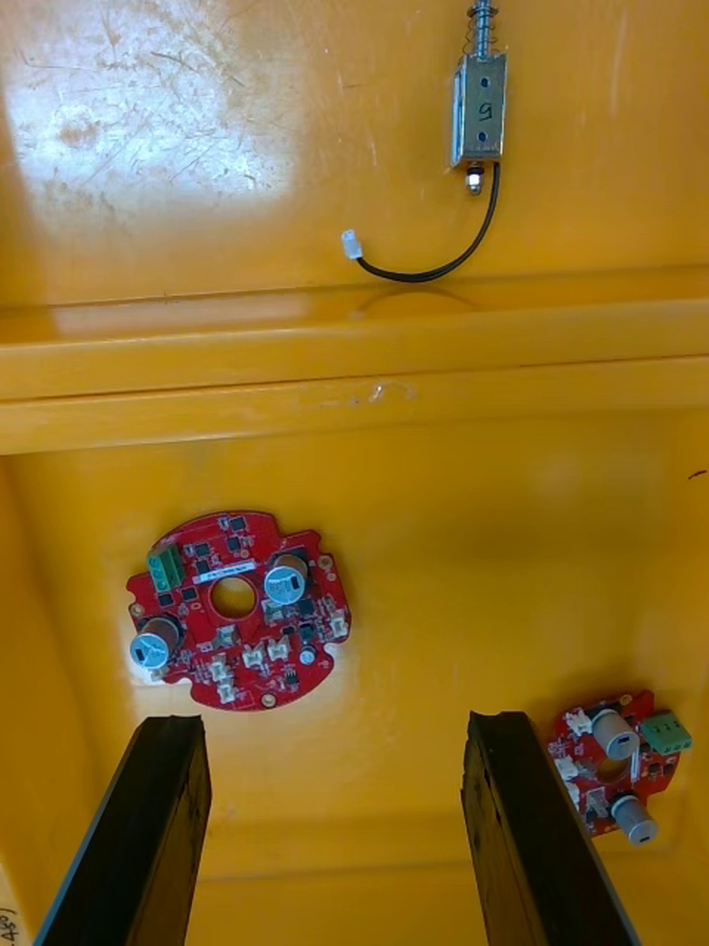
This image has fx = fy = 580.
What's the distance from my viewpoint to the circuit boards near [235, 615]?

25.2 cm

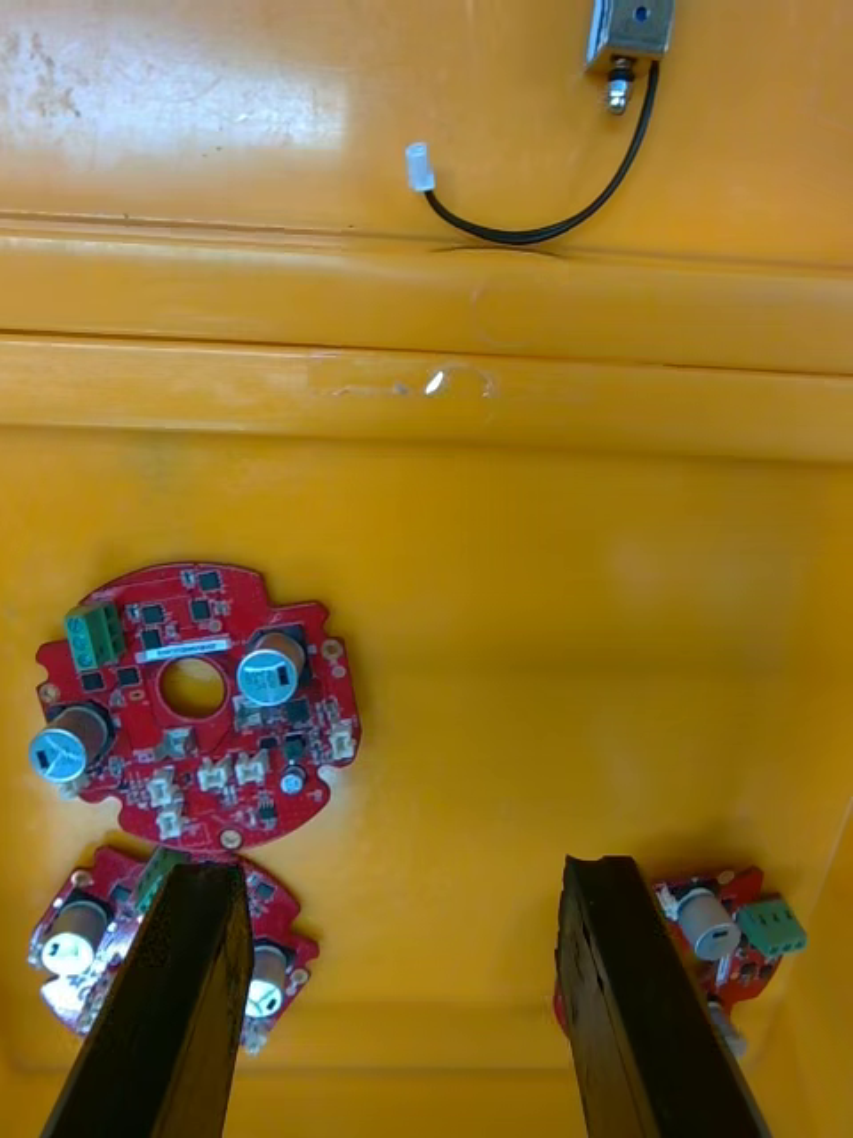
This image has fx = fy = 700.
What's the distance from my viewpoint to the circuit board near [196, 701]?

20.6 cm

